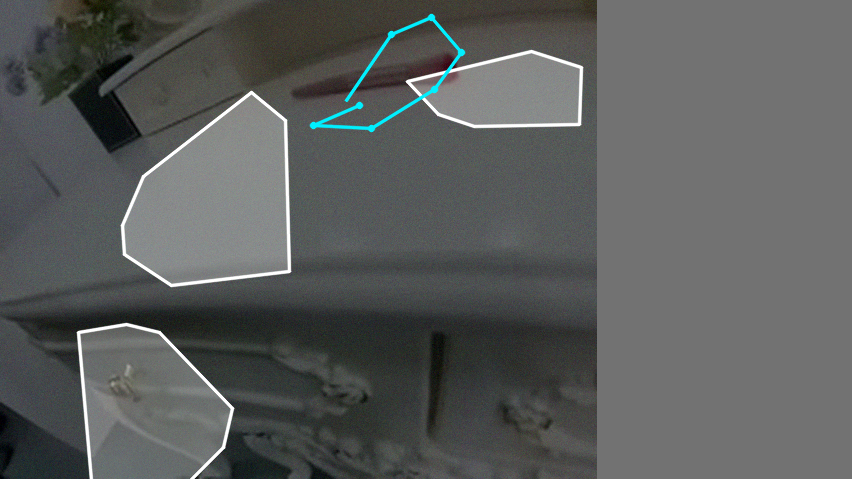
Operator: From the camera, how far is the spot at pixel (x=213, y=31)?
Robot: The spot at pixel (x=213, y=31) is at a depth of 0.325 m.
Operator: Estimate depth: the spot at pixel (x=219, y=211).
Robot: From the lens, the spot at pixel (x=219, y=211) is about 0.150 m away.
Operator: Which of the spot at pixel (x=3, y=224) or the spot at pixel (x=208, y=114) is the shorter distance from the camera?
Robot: Between the spot at pixel (x=3, y=224) and the spot at pixel (x=208, y=114), the one closer to the camera is the spot at pixel (x=208, y=114).
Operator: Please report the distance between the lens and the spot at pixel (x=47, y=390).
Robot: The spot at pixel (x=47, y=390) has a depth from the camera of 0.784 m.
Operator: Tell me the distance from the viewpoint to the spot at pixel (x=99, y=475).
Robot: The spot at pixel (x=99, y=475) lies at roughly 0.861 m from the camera.
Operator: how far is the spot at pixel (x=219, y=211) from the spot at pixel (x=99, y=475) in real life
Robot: The direct distance between the spot at pixel (x=99, y=475) and the spot at pixel (x=219, y=211) works out to 1.307 m.
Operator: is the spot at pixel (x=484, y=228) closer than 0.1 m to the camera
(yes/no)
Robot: Yes
